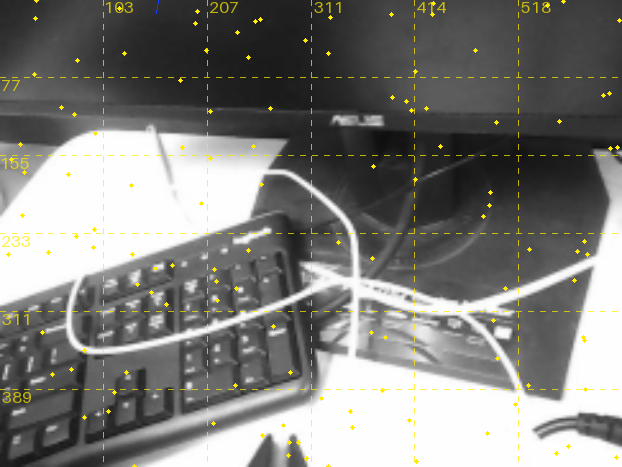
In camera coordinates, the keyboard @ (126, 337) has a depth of thirty-five centimetres.
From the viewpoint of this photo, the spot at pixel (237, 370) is thirty-two centimetres away.
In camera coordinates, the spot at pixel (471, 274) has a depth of thirty-four centimetres.
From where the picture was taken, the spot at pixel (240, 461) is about thirty-two centimetres away.
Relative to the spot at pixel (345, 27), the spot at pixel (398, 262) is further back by thirteen centimetres.
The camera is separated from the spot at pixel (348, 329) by thirty-four centimetres.
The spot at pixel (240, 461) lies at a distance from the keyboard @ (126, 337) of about eleven centimetres.
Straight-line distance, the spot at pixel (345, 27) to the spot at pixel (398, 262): eighteen centimetres.
